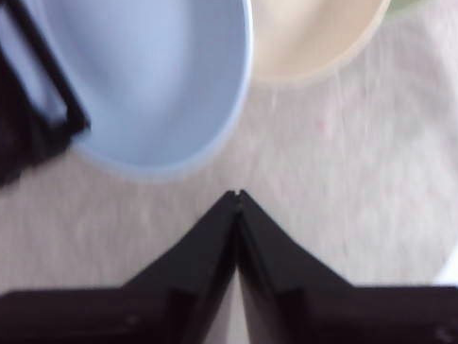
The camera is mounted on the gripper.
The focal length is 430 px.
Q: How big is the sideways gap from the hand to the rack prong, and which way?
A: 15 centimeters left or so.
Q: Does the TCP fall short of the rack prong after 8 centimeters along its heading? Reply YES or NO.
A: YES.
